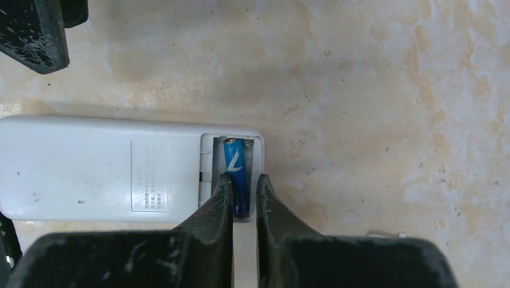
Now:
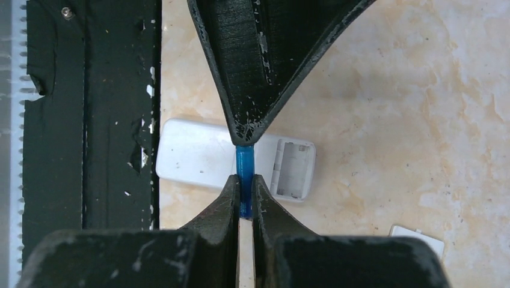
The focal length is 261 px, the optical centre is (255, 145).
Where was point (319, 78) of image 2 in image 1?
[241, 25]
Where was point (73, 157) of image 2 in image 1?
out of view
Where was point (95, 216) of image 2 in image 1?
out of view
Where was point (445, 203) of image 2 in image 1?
[439, 195]
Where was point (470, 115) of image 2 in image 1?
[479, 64]
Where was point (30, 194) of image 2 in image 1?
out of view
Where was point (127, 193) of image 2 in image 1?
out of view
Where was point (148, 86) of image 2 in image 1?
out of view
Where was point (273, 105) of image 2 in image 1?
moved
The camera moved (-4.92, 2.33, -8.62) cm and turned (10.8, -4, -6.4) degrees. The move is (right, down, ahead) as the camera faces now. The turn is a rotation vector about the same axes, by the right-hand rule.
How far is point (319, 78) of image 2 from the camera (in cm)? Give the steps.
Same point in image 1: (241, 25)
Lens distortion: small
Corrected for the turn = (241, 25) rotated by (-10.8, 4, 6.4) degrees = (270, 81)
Shift in x = 270 − 319 = -49 px
Pixels from centre = 270 − 255 = 15 px
Depth = (focal length × move right − pixels from centre × move ahead) ÷ shift = (261 × (-4.92) − 15 × (-8.62)) ÷ (-49) = (-1284.12 − (-129.3)) ÷ (-49) = -1154.82 ÷ (-49) = 23.6 cm
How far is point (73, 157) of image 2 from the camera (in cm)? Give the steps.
Same point in image 1: out of view, so can't triangulate
Depth by eye ≈ 22.9 cm
